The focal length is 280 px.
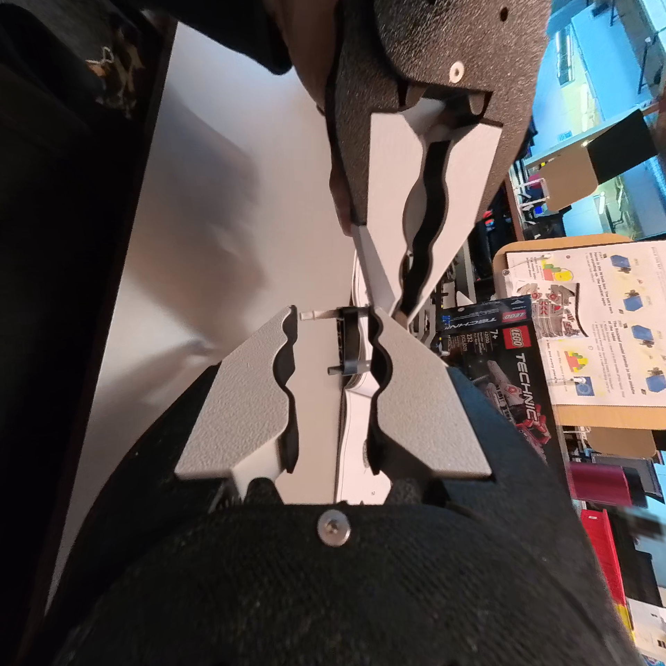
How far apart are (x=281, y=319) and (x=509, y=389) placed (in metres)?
0.391

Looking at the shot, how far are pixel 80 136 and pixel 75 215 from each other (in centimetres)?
4.7

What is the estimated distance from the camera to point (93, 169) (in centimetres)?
15.2

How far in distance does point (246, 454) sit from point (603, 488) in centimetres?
62.4

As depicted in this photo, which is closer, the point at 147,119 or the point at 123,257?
the point at 123,257

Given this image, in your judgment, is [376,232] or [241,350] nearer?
[241,350]

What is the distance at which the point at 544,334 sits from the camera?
48.0cm

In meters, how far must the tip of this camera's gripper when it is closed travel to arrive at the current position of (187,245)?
0.106

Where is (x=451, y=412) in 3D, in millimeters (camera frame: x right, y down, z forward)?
(32, 22, 76)

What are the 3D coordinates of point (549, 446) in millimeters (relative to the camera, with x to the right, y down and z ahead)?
(275, 144, 354)

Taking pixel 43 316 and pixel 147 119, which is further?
pixel 147 119

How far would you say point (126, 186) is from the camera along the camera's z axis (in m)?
0.160

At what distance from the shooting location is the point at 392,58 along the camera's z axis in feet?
0.322

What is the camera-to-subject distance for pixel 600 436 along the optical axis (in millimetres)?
1393

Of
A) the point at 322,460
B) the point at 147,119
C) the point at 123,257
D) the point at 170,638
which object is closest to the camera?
the point at 170,638

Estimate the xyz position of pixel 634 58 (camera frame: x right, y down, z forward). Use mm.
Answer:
(4579, -4168, 4242)

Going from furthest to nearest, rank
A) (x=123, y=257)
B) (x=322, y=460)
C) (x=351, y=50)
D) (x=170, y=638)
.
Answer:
(x=322, y=460)
(x=123, y=257)
(x=351, y=50)
(x=170, y=638)

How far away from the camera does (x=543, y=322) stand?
1.606 ft

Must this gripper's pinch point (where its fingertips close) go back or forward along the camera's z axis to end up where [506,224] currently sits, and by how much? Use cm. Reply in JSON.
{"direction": "forward", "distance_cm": 174.1}

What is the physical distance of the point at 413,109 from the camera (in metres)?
0.129

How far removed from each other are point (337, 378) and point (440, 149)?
194mm

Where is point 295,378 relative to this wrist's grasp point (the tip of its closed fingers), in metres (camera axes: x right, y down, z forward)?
(-0.030, 0.052, 0.075)

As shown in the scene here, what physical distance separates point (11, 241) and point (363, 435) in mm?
272

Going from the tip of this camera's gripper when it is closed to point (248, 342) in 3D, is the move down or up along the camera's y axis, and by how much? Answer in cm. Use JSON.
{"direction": "down", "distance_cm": 1.8}

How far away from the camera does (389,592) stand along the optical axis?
0.042m

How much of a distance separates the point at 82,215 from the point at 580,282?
67.1cm

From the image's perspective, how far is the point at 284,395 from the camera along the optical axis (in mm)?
81
